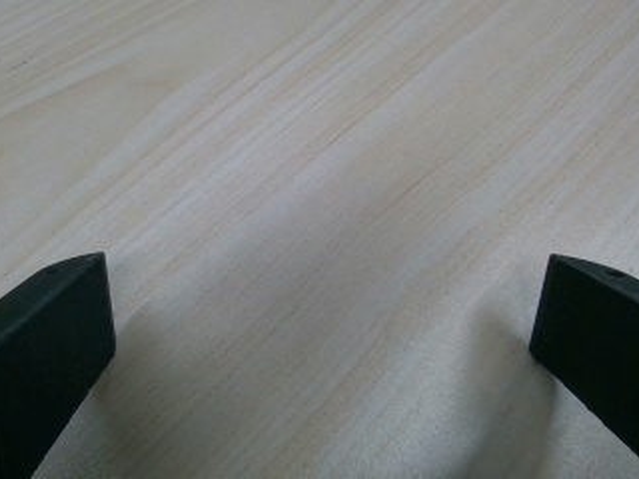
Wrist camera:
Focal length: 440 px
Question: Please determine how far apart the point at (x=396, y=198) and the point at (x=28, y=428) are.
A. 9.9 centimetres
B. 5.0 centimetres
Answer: A.

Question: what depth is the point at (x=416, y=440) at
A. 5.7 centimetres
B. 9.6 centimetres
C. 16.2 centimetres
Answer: B.

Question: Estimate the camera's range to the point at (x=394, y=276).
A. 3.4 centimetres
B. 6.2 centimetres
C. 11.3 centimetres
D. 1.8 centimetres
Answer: C.

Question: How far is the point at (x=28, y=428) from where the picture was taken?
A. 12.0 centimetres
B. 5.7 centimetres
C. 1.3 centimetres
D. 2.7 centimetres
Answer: B.

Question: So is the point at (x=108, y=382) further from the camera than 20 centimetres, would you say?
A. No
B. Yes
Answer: A.

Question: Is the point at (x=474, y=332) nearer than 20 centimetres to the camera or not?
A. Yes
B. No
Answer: A.

